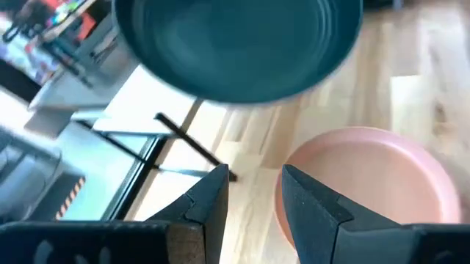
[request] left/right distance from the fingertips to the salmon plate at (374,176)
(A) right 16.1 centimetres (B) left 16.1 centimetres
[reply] A
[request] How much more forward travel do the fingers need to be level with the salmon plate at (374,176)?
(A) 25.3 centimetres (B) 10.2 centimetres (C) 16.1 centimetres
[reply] C
